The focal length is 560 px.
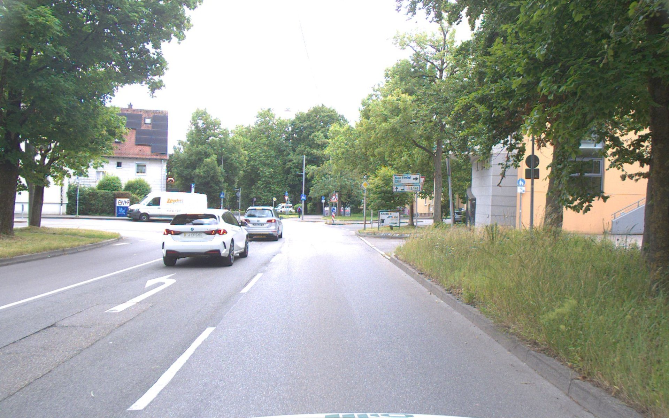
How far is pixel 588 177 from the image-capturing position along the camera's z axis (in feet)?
22.9

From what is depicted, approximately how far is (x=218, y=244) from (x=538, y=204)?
21083 millimetres

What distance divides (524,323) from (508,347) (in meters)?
0.49

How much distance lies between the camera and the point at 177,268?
14.7 meters

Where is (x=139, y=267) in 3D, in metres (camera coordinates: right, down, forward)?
(-5.38, 1.58, 15.08)

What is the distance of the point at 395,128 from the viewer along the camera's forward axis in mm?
27940

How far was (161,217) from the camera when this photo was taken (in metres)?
47.7

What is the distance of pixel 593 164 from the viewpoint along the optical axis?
22.5ft

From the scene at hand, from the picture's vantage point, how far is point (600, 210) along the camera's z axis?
681 cm

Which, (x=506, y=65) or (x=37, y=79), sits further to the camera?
(x=37, y=79)

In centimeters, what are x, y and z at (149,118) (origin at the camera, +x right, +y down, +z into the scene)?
(-2262, -983, 6678)

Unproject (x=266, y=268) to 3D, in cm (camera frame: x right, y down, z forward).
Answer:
(-194, 158, 1483)

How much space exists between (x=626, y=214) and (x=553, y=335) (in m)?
25.9

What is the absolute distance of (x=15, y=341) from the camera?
21.7 ft

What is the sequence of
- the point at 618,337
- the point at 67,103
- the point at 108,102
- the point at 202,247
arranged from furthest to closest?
1. the point at 108,102
2. the point at 67,103
3. the point at 202,247
4. the point at 618,337

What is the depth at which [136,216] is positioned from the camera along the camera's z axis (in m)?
47.0

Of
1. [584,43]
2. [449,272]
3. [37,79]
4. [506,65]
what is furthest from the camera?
[37,79]

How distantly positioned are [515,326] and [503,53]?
3.21 metres

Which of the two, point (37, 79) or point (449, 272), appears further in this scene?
point (37, 79)

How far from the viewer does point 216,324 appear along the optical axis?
25.1ft

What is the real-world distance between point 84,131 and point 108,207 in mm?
31465

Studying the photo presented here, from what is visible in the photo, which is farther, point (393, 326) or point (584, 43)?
point (393, 326)

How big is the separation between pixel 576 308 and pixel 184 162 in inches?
2696
